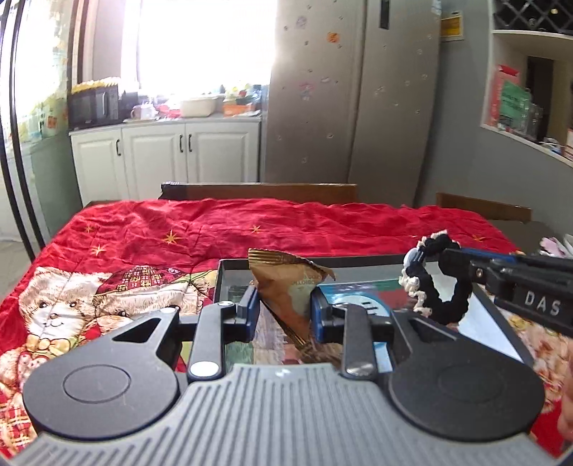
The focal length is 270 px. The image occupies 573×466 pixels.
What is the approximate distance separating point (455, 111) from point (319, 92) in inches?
29.57

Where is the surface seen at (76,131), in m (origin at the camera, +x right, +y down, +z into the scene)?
(-1.419, -0.657, 1.322)

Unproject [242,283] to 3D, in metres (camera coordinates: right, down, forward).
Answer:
(-0.048, 0.064, 0.300)

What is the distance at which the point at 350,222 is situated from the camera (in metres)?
0.47

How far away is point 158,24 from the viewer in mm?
1428

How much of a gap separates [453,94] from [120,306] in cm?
161.3

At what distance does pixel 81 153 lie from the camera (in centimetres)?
140.9

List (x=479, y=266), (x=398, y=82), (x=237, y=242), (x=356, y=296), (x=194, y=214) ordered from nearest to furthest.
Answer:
(x=479, y=266) < (x=356, y=296) < (x=237, y=242) < (x=194, y=214) < (x=398, y=82)

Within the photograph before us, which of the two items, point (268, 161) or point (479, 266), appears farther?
point (268, 161)

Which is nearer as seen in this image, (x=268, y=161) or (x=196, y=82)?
(x=268, y=161)

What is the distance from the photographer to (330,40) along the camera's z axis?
1.01m

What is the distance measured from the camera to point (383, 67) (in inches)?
42.88

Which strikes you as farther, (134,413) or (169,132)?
(169,132)

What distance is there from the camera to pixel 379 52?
104.8 cm

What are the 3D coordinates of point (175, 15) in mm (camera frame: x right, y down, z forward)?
(-822, -1610, 1420)

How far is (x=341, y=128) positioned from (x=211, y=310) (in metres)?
1.29

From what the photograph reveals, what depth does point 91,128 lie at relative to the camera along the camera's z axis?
1.34 m

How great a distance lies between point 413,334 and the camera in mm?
75

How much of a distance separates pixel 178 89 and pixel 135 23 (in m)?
0.74

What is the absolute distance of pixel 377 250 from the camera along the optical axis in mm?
401

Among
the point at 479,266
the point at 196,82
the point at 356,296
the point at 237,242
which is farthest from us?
the point at 196,82

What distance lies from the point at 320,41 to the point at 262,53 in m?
0.83

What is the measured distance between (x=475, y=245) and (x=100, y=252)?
66.0 centimetres
